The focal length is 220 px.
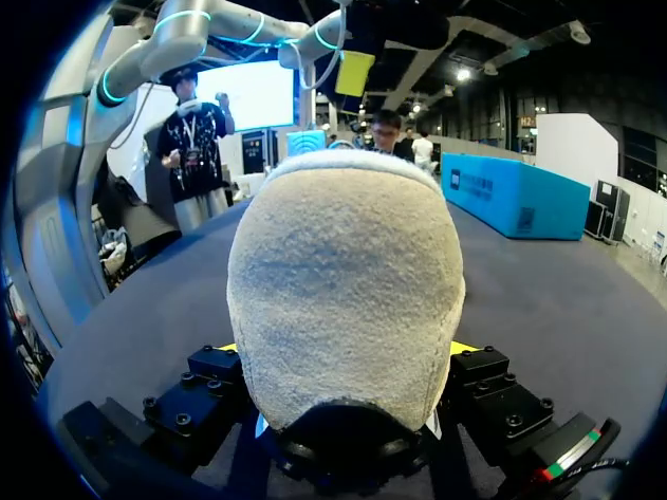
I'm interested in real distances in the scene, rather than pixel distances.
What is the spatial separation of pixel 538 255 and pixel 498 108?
24.293 ft

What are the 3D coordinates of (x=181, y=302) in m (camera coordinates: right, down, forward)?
(-0.164, 0.055, 0.193)

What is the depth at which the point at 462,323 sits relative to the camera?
0.152 m

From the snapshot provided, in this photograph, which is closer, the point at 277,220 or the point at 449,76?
the point at 277,220

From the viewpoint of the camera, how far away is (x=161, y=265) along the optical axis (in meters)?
0.276

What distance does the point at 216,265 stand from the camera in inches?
10.56

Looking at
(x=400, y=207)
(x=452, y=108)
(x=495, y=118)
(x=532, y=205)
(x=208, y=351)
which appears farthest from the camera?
(x=452, y=108)

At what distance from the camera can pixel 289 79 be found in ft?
4.758

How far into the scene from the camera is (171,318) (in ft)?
0.555

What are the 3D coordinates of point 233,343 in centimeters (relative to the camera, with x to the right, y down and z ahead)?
(-7.8, 7.0, 14.8)

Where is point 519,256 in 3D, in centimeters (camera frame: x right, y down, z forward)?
(27.7, 0.8, 24.8)

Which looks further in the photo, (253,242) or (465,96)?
(465,96)

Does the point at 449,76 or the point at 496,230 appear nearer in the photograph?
the point at 496,230

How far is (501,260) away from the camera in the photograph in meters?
0.240

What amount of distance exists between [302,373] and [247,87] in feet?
6.778

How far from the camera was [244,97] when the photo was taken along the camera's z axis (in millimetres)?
1430

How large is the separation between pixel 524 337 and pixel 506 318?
1.08 inches

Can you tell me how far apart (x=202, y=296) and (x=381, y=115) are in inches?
56.95

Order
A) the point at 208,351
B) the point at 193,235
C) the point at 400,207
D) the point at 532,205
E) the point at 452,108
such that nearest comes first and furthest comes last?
the point at 400,207, the point at 208,351, the point at 532,205, the point at 193,235, the point at 452,108

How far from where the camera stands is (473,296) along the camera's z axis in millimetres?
183

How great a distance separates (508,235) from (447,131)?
7102 millimetres

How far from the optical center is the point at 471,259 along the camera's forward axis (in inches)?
9.87

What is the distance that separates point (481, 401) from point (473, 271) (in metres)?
0.214
